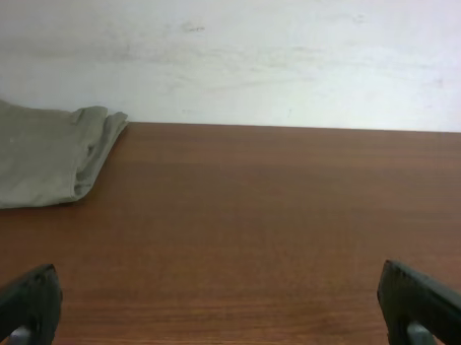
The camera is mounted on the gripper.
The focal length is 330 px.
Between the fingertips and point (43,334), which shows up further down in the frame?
point (43,334)

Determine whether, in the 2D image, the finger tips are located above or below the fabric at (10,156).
below

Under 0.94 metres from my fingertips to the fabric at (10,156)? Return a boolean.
true

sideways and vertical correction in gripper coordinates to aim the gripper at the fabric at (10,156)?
0.285 metres left / 0.114 metres down

